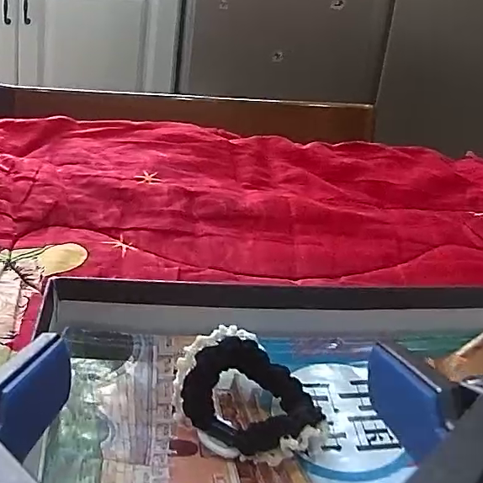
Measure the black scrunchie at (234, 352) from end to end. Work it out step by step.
Real span ≈ 5.7 cm
Edge pixels: (205, 346), (278, 448)
Span in the image = √((278 − 205)² + (448 − 346)²) = 125 px
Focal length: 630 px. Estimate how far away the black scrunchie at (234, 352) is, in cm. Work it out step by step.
Distance from the camera = focal length × real span ÷ span in the image = 630 × 5.7 ÷ 125 = 28.7 cm
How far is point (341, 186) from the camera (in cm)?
53.4
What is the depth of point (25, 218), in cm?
43.3
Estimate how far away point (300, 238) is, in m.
0.450
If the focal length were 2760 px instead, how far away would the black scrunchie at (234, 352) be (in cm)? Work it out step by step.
Distance from the camera = focal length × real span ÷ span in the image = 2760 × 5.7 ÷ 125 = 125.9 cm
